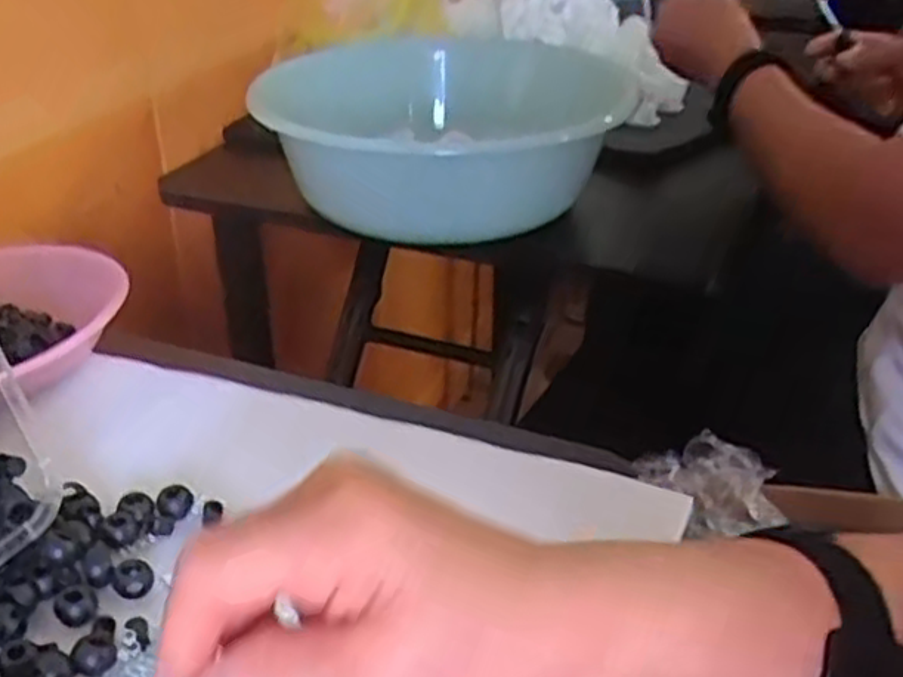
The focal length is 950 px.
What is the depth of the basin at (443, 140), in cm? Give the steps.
Endpoints: (245, 96), (640, 96)
Real size ~ 33.2 cm
Size in the image = 640 - 245 = 395 px
Distance = focal length * real size / size in the image = 950 * 33.2 / 395 = 79.8 cm
